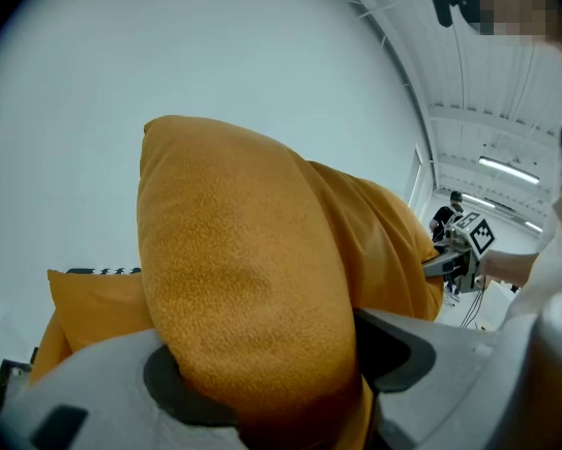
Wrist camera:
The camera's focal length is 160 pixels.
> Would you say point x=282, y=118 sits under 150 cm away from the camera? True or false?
True.
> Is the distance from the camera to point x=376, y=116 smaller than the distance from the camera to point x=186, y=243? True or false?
False.
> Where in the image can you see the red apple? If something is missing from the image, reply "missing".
missing
